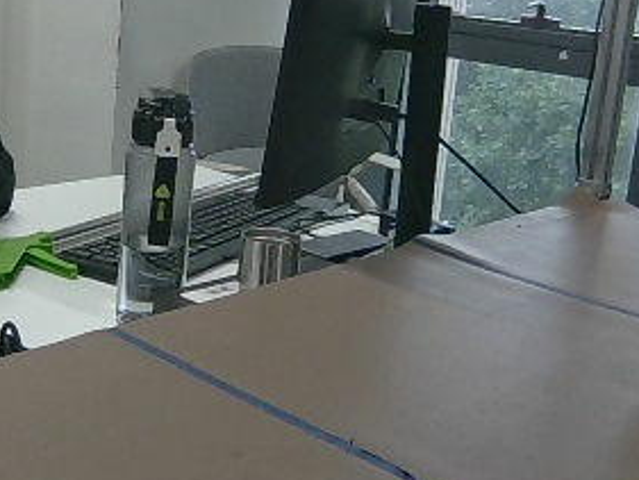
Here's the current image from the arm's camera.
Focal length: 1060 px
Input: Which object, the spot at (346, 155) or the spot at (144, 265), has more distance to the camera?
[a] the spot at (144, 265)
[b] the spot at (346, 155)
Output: [b]
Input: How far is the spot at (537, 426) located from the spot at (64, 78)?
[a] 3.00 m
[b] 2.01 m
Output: [b]
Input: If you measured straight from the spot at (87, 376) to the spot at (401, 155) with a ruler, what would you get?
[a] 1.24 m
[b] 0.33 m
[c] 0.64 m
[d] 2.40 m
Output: [c]
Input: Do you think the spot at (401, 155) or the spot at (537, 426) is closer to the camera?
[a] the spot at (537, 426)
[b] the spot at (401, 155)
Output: [a]
